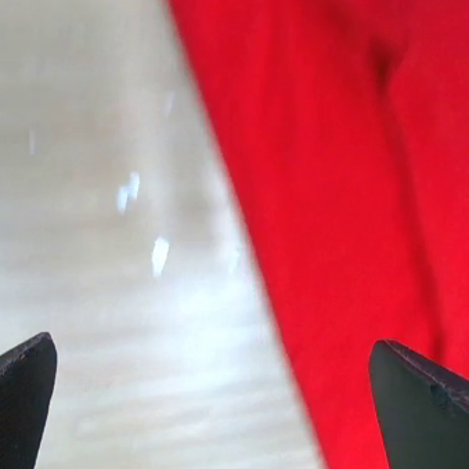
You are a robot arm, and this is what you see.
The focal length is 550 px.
Distance the end effector must still advance to come level with the red cloth at pixel <381, 79> (metres)?
=> Approx. 0.224 metres.
How far do I shift left or right to line up with the red cloth at pixel <381, 79> (metres)?
=> Right by 0.098 metres.
